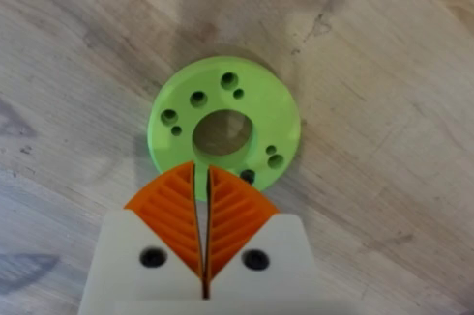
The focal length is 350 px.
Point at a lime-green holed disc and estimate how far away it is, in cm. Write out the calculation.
Pixel: (220, 83)
Opposite edges: (148, 138), (298, 113)
Size in the image = sqrt((298 - 148)**2 + (138 - 113)**2) = 152 px
Actual size ~ 8.6 cm
Depth = focal length * actual size / size in the image = 350 * 8.6 / 152 = 19.8 cm
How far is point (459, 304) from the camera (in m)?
0.311
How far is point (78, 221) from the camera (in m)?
0.254
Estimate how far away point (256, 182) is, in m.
0.224
